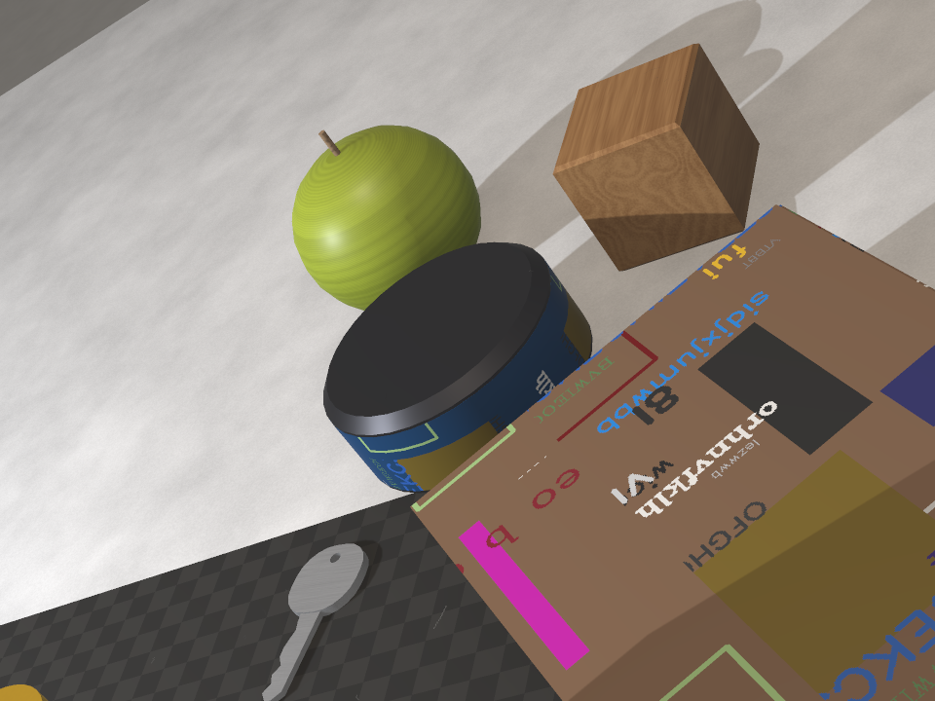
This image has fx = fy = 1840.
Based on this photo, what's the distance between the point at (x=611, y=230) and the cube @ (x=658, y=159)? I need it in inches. 1.3 inches
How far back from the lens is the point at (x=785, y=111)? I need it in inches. 24.8 inches
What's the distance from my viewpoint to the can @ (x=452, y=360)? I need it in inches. 22.0 inches
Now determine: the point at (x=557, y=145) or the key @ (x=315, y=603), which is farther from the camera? the point at (x=557, y=145)
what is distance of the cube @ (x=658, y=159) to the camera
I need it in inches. 22.7 inches
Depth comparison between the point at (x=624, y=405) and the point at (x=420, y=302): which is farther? the point at (x=420, y=302)
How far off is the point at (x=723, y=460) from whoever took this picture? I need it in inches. 18.2 inches
